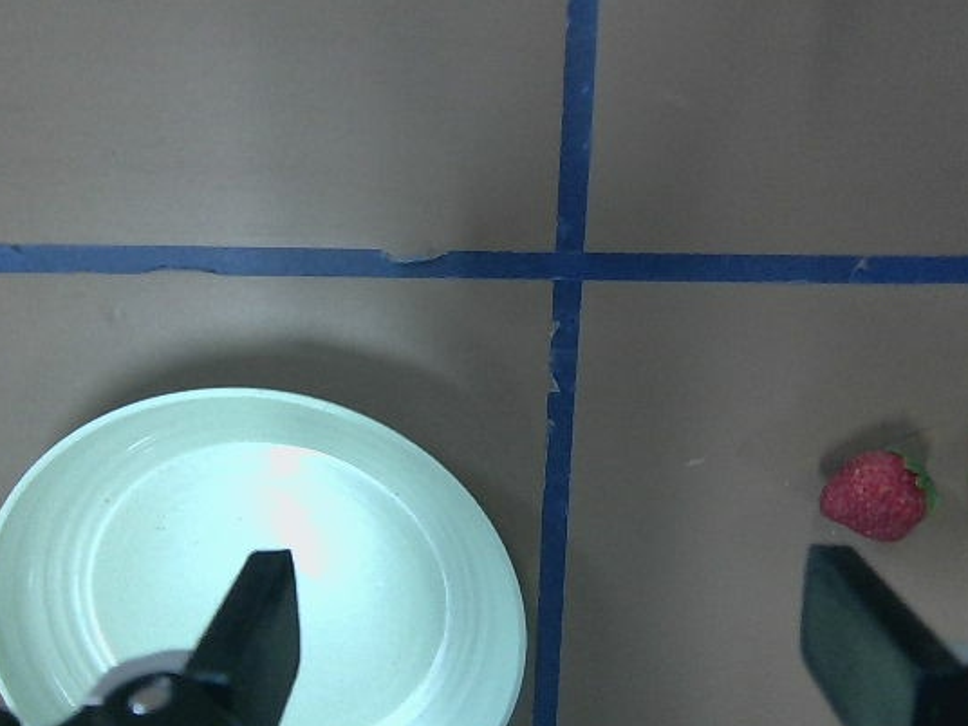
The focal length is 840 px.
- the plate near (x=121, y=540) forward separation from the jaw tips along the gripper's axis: 140 mm.
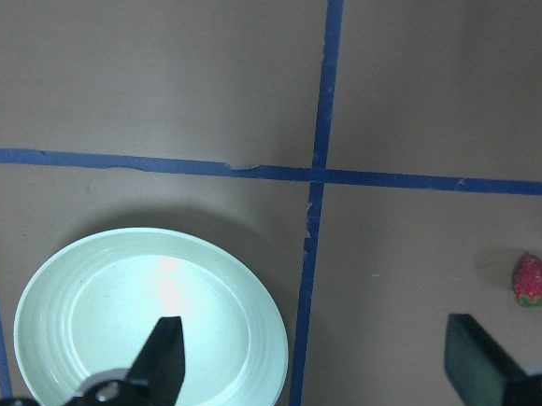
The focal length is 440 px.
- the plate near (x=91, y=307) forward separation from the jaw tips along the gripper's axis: 152 mm.
